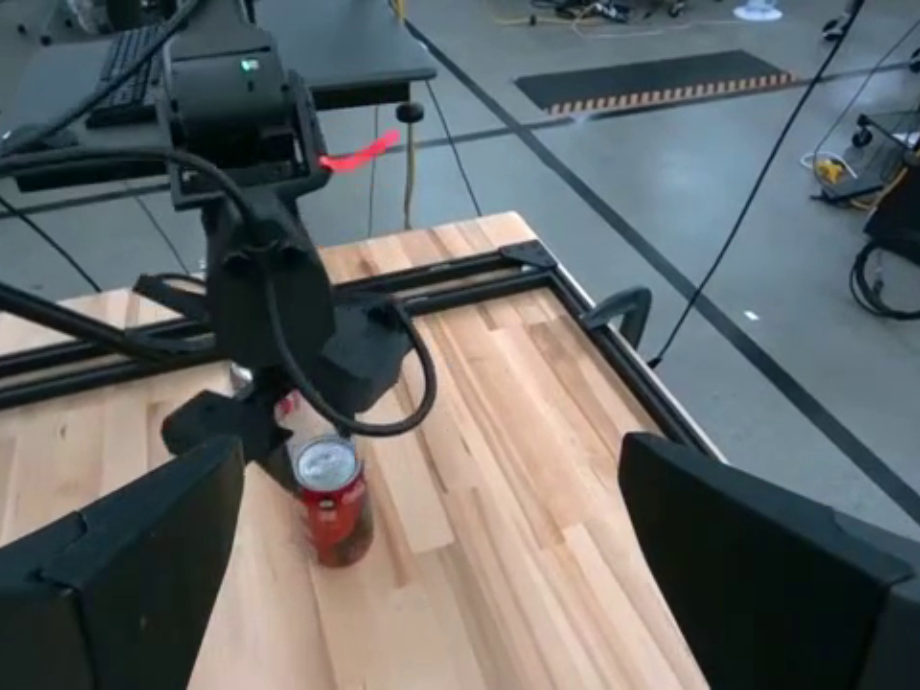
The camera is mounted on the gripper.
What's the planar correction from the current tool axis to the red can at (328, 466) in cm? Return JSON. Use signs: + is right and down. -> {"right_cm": -5.2, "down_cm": 20.4}
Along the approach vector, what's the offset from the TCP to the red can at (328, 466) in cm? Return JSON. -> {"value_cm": 33.2}
